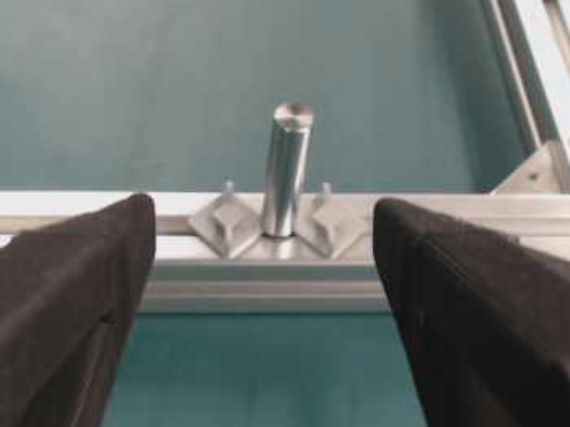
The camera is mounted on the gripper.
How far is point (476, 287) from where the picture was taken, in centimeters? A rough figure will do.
approximately 11 centimeters
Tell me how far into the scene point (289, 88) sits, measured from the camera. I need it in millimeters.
approximately 431 millimeters
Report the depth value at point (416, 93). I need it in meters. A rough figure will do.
approximately 0.44 meters
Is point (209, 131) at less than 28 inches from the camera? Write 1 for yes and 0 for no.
1
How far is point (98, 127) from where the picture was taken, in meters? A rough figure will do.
approximately 0.41 meters
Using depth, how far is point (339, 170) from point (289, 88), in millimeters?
approximately 48 millimeters
